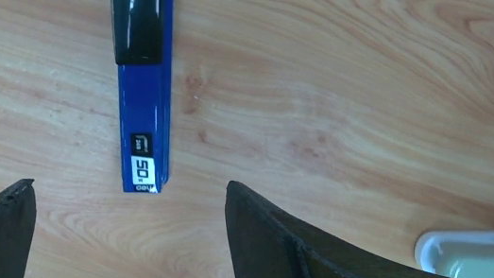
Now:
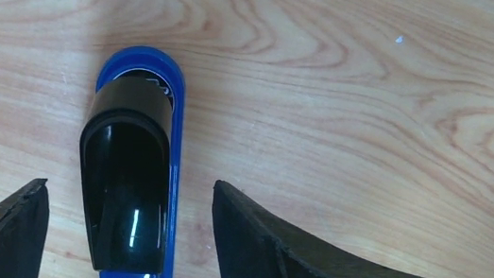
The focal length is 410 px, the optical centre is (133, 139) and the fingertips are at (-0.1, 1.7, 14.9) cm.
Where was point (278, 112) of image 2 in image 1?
out of view
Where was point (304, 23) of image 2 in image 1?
out of view
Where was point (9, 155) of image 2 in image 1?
[52, 30]
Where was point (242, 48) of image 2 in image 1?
out of view
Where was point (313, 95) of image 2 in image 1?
out of view
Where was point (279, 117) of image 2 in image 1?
out of view
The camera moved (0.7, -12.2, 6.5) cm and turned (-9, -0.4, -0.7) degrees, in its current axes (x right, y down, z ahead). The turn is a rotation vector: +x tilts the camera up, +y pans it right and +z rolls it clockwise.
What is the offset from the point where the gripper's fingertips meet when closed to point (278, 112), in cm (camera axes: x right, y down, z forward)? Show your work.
Same point in image 1: out of view, so can't triangulate
Depth: about 17.2 cm
Right of the camera = (x - centre x) * depth / focal length = (278 - 133) * 17.2 / 410 = 6.1 cm
Down from the camera = (y - centre y) * depth / focal length = (112 - 139) * 17.2 / 410 = -1.1 cm
Offset = (right, down, depth) - fingertips = (6.1, -1.1, 17.2) - (-0.1, 1.7, 14.9) = (6.2, -2.8, 2.3) cm
Between the fingers? no
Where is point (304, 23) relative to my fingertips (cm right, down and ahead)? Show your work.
Same point in image 1: out of view, so can't triangulate
Depth: about 15.9 cm
Right of the camera = (x - centre x) * depth / focal length = (304 - 133) * 15.9 / 410 = 6.6 cm
Down from the camera = (y - centre y) * depth / focal length = (23 - 139) * 15.9 / 410 = -4.5 cm
Offset = (right, down, depth) - fingertips = (6.6, -4.5, 15.9) - (-0.1, 1.7, 14.9) = (6.7, -6.2, 1.0) cm
Between the fingers? no
